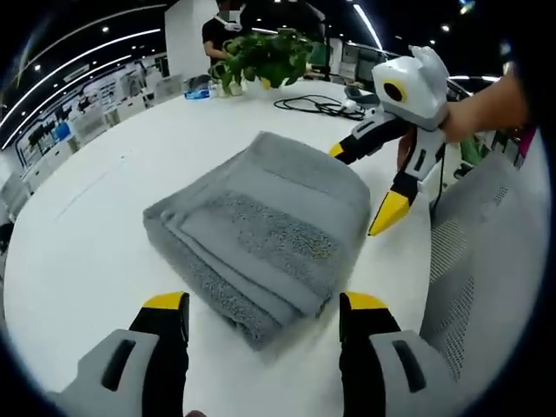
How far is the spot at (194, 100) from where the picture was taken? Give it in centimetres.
69.0 cm
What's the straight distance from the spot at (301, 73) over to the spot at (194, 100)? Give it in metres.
0.506 m
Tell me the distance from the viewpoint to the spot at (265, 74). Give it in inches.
19.3 in
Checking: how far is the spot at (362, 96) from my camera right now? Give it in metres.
0.527 m
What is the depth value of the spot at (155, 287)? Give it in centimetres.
14.0 cm
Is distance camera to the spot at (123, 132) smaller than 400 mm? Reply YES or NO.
NO
